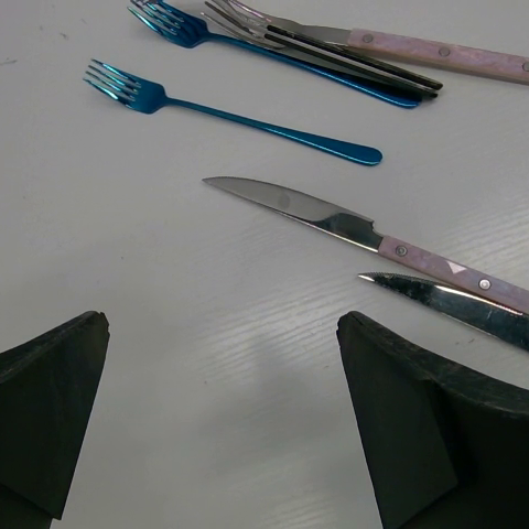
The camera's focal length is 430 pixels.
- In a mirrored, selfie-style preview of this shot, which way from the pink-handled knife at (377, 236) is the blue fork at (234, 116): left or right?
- right
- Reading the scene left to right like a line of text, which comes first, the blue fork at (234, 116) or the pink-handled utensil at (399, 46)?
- the blue fork
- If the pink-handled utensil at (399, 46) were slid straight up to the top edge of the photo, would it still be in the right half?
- yes
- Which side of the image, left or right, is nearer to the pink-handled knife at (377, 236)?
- right
